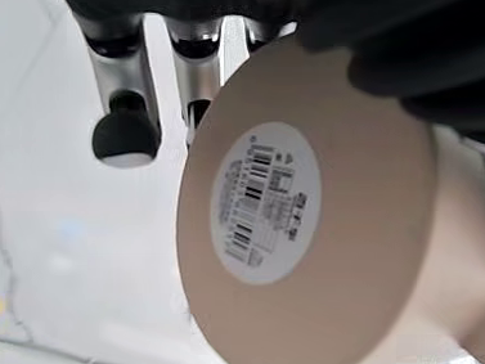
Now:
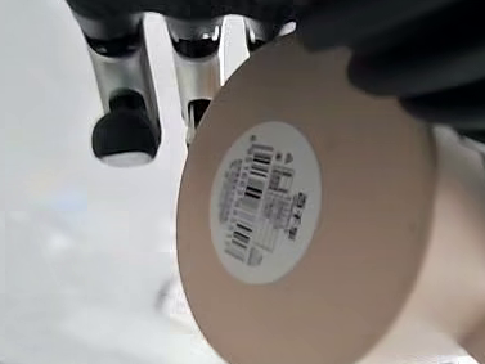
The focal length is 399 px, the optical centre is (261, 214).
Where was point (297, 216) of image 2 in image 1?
moved
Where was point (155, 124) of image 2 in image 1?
on the gripper
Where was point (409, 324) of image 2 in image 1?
on the gripper
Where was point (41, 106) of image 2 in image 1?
[106, 171]
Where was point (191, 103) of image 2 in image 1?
on the gripper
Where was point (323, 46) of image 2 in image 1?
on the gripper
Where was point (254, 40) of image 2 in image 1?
on the gripper
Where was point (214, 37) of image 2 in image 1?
on the gripper
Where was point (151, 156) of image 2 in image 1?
on the gripper
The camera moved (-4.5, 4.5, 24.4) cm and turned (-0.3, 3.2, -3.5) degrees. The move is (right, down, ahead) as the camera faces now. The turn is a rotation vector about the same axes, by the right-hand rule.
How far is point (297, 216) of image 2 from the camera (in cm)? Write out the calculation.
Same point in image 1: it moved, so can't triangulate
Depth by eye ≈ 9.0 cm
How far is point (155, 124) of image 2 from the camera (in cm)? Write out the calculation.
Same point in image 1: it moves with the camera, so can't triangulate
Depth by eye ≈ 13.8 cm
